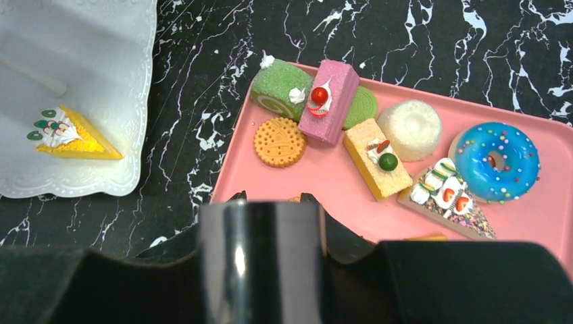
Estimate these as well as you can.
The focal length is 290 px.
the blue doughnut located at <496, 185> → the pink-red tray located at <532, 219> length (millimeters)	58
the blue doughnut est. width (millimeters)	62
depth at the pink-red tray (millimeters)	246
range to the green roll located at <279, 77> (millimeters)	246
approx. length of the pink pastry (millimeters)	66
